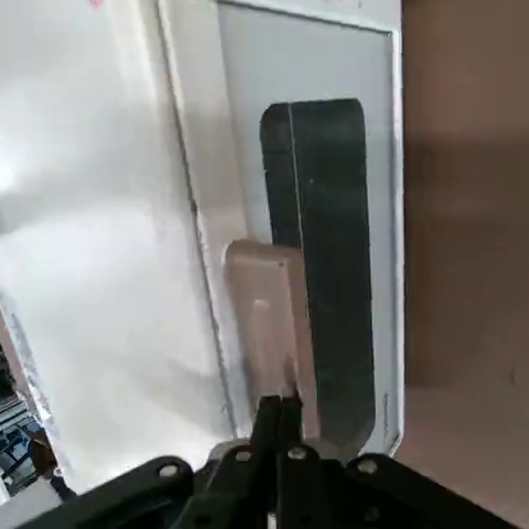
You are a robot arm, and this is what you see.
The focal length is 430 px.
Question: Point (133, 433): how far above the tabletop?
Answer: approximately 8.0 inches

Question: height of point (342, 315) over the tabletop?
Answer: approximately 3.9 inches

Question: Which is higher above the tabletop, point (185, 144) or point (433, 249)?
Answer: point (185, 144)

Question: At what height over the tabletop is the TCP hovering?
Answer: approximately 7.5 inches

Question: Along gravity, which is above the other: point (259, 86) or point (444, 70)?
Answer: point (259, 86)

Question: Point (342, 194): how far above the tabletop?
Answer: approximately 3.7 inches

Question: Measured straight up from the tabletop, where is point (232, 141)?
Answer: approximately 6.8 inches

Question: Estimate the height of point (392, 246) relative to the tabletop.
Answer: approximately 1.5 inches

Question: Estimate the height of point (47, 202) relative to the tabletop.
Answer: approximately 8.0 inches

